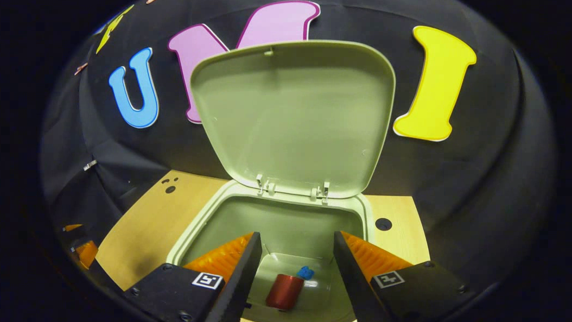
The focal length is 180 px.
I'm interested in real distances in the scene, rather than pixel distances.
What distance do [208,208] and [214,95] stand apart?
0.152 metres

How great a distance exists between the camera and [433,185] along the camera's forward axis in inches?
15.31

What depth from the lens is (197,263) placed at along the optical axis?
85 millimetres

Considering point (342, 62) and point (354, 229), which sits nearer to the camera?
point (342, 62)

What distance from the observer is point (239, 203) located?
0.877 feet

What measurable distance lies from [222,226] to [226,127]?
6.24 inches

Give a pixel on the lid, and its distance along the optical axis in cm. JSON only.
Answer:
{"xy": [296, 119], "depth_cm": 15.3}

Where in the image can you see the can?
(284,291)

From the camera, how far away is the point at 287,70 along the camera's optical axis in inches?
4.73

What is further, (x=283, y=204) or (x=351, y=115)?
(x=283, y=204)

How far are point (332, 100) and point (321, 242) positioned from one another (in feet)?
0.935

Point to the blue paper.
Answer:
(305,272)

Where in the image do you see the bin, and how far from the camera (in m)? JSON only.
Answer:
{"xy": [196, 225], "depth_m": 0.175}

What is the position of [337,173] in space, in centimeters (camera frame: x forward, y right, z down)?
(18.4, 5.5, 1.5)

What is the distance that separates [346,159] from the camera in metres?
0.167

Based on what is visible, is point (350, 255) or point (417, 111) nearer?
point (350, 255)

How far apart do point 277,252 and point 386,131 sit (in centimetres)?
37.7

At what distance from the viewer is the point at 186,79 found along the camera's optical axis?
314 millimetres

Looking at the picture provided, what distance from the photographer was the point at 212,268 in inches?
3.23

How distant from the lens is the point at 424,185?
40.4 cm

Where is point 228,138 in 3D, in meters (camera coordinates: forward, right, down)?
(0.193, -0.067, -0.030)
